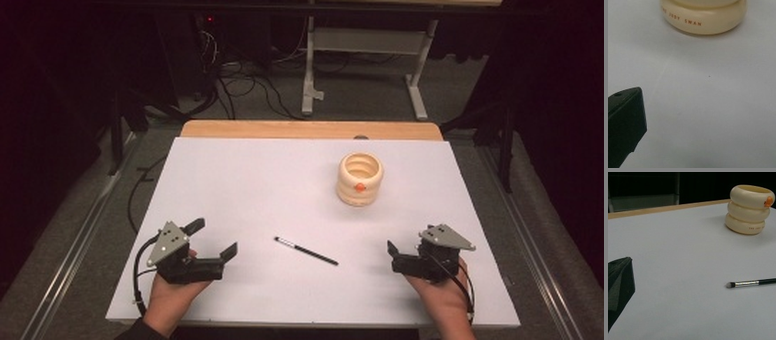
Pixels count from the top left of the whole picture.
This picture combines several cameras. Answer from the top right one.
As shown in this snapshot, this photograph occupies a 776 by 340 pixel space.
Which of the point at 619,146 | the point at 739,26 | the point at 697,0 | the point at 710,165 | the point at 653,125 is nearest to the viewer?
the point at 619,146

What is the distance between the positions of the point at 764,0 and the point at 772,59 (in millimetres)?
132

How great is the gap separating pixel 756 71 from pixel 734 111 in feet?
0.17

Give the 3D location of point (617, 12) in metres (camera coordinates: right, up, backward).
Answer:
(-0.089, 0.087, -0.253)

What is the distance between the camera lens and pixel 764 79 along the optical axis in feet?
0.57

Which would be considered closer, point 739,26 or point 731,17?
point 731,17

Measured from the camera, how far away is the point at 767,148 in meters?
0.13

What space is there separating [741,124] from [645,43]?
13.2 cm

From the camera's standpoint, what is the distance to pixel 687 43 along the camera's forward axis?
21.1 cm

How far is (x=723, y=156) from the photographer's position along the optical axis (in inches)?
5.17

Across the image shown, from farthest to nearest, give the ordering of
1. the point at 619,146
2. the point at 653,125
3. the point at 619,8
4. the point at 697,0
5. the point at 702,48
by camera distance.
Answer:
1. the point at 619,8
2. the point at 702,48
3. the point at 697,0
4. the point at 653,125
5. the point at 619,146

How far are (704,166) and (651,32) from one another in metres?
0.16

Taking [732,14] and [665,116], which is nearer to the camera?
[665,116]

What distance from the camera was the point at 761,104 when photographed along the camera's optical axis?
15.7 cm

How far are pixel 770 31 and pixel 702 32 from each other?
0.09 metres

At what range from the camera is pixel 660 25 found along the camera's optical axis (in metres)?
0.23

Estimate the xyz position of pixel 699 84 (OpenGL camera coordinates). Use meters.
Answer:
(0.007, 0.000, -0.174)

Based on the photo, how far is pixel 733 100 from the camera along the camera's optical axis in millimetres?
161

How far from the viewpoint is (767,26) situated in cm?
23.0

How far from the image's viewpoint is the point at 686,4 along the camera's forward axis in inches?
7.45

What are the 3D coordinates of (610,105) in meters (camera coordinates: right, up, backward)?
(-0.029, -0.008, -0.075)

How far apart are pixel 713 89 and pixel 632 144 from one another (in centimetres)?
10.0

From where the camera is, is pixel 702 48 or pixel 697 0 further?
pixel 702 48
